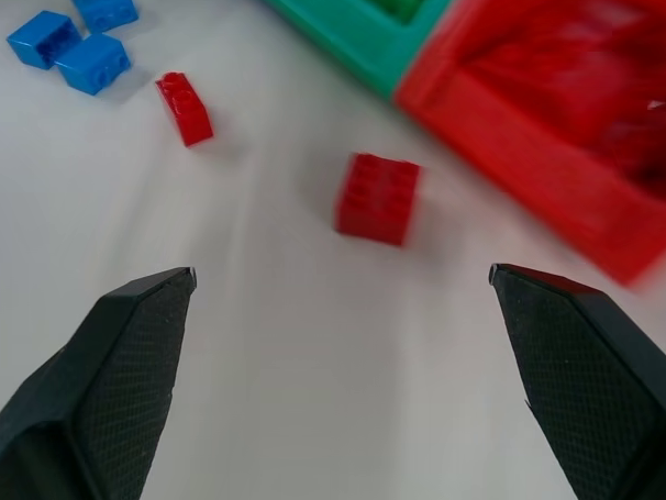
Looking through the camera, point x=434, y=124 is about 7.6 in away.
The distance from the camera to the larger red block near x=377, y=198 is 7.3 in.
Relative to the camera, point x=154, y=376 sits at a depth of 3.1 in.
From the lens, point x=468, y=142 is about 7.3 in away.
Along the camera's viewing axis, point x=447, y=50 is 7.2 in out.
